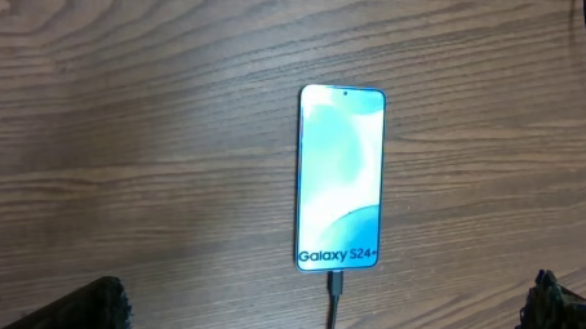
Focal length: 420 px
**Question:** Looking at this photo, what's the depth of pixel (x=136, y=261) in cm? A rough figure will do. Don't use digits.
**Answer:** thirty-four centimetres

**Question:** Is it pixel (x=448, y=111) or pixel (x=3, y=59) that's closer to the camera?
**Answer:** pixel (x=3, y=59)

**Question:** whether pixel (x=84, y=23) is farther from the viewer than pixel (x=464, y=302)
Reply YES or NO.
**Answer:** NO

